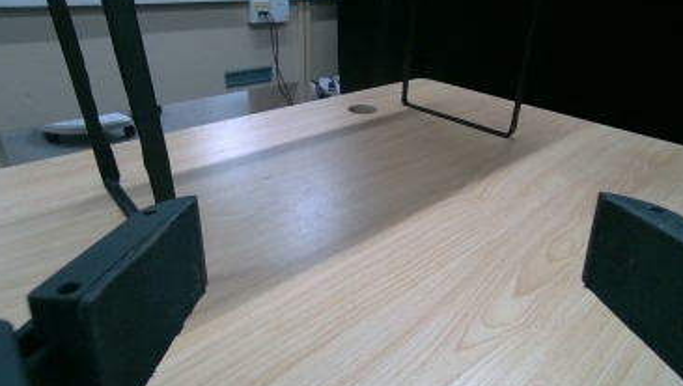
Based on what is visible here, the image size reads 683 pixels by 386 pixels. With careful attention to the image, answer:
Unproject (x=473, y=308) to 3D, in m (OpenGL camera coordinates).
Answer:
(0.098, -0.086, -0.300)

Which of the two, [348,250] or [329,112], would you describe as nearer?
[348,250]

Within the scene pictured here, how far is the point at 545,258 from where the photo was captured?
35.2cm

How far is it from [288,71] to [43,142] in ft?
4.026

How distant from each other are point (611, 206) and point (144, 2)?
1.660 metres

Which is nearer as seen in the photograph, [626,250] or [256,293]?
[626,250]

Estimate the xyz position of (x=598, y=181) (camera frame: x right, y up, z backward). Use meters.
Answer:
(0.310, 0.013, -0.481)

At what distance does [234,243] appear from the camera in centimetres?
37.3

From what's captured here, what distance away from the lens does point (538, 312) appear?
296mm

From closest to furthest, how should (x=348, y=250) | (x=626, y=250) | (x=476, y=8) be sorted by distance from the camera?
1. (x=626, y=250)
2. (x=348, y=250)
3. (x=476, y=8)

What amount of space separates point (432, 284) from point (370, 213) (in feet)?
0.382

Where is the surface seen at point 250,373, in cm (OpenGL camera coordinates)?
(-5.6, -11.2, -25.3)

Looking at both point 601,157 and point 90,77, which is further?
point 90,77

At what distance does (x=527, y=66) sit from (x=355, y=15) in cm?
128.7

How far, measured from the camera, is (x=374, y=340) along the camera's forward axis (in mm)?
276

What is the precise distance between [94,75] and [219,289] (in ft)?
4.741

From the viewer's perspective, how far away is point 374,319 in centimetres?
29.1

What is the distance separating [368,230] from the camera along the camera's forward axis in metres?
0.391

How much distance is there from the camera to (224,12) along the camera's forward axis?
1.602 metres

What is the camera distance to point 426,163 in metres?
0.526

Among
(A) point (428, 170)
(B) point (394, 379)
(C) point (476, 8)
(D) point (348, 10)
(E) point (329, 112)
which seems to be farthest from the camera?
(D) point (348, 10)

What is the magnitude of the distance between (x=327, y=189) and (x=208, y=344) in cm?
23.1

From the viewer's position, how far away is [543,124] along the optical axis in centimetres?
66.4
